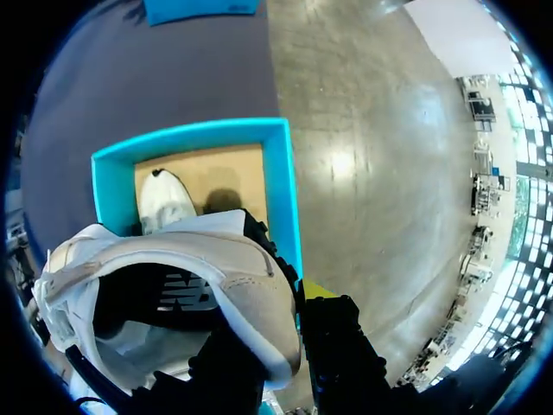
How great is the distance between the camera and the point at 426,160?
1.956 meters

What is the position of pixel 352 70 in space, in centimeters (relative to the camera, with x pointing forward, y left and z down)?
(129.2, -61.7, -138.5)

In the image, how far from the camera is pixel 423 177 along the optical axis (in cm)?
196.2

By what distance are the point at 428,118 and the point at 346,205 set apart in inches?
88.14

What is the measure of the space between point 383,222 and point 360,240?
0.353 m

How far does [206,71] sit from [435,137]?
127.26 inches

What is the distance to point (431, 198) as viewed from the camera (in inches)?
84.41

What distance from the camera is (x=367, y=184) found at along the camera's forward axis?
1533 mm

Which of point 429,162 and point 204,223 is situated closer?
point 204,223

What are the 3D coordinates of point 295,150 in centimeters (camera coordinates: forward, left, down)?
(122.1, -4.4, -43.1)

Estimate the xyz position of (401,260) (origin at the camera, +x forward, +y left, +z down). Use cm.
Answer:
(201.2, -148.6, 63.3)

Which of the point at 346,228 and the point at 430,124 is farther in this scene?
the point at 430,124

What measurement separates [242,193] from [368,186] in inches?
57.46

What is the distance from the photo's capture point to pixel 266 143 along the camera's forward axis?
324 millimetres

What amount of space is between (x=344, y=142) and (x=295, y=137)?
446 mm

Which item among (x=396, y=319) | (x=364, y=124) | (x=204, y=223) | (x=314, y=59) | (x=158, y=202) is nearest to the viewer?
(x=204, y=223)

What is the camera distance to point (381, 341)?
2.399 meters

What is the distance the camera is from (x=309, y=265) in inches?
56.11

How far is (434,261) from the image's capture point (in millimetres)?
2624

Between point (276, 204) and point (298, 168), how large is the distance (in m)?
0.985

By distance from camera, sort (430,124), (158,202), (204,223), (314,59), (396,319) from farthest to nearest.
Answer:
1. (396,319)
2. (430,124)
3. (314,59)
4. (158,202)
5. (204,223)

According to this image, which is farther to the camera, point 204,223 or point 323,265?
point 323,265

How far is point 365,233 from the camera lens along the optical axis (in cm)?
161.9
